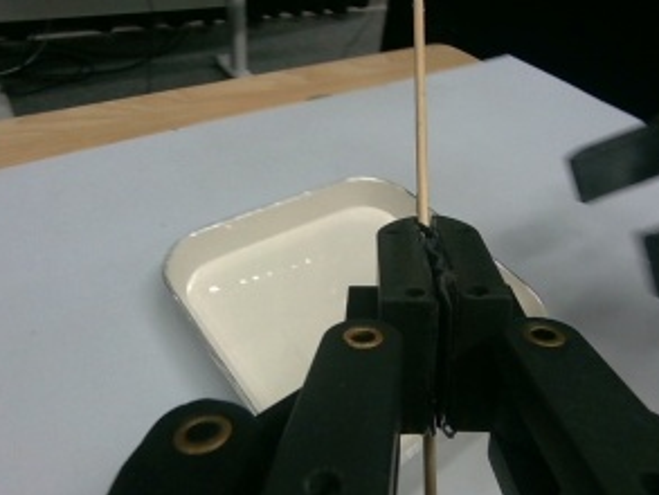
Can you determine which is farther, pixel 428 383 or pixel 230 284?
pixel 230 284

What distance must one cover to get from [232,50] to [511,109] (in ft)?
4.87

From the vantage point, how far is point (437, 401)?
0.266ft

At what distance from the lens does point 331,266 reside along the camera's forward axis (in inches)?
10.68

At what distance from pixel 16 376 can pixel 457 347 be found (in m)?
0.20

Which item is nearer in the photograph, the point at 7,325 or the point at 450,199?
the point at 7,325

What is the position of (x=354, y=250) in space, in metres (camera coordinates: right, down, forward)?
(0.015, 0.002, 0.282)

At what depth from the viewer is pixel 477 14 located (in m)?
1.05

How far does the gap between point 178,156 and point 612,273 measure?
292mm

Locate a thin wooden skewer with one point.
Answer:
(419, 88)

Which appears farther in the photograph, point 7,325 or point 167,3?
point 167,3

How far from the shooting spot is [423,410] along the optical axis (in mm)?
79

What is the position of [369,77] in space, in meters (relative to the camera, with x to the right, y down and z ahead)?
(0.043, -0.178, 0.510)

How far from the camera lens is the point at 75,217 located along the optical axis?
0.29m

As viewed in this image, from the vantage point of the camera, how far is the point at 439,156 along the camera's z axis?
0.37 m

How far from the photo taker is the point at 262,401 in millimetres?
209

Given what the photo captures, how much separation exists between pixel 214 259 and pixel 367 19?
95.57 inches

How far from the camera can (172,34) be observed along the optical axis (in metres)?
2.02
